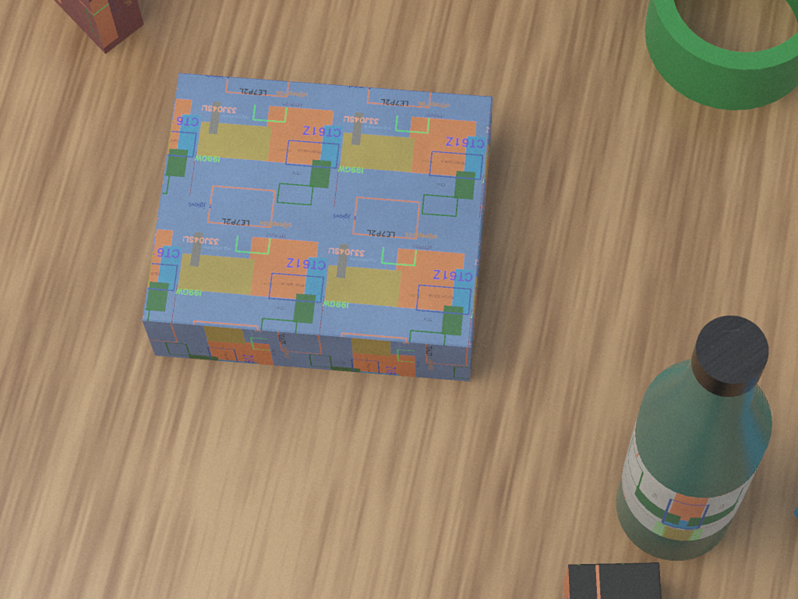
In this picture, how far from the camera is pixel x=766, y=79 in metres? Just the number.

1.127

Which of the bottle at x=697, y=444 and pixel x=298, y=536 is at the greater distance from the camera?

pixel x=298, y=536

What's the depth of pixel x=349, y=154 in this frame in metres? Just the number.

1.093

how far away is the bottle at x=697, y=444 from the box at x=320, y=227
(Unit: metres) Just the number.

0.255

Is the gap between the camera and the box at x=320, y=227 smaller than 2 m?

Yes

Let me know the depth of pixel x=216, y=228. (Unit: metres) Just the number.

1.079

Guess how far pixel x=333, y=163 is from the lens. (Unit: metres) Just the number.

1.091

Please tell me the depth of pixel x=748, y=40 as seen from the camera. (Unit: metres) Just the number.

1.174

